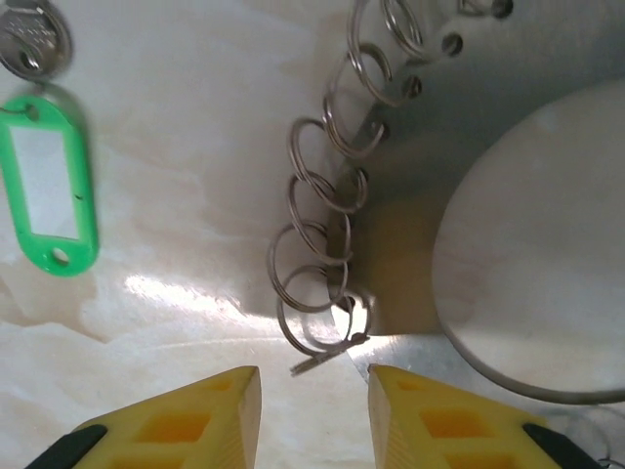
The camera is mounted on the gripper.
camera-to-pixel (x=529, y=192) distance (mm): 93
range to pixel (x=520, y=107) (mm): 87
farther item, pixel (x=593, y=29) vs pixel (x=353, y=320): pixel (x=353, y=320)
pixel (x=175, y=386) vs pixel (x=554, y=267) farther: pixel (x=175, y=386)
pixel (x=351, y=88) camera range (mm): 89
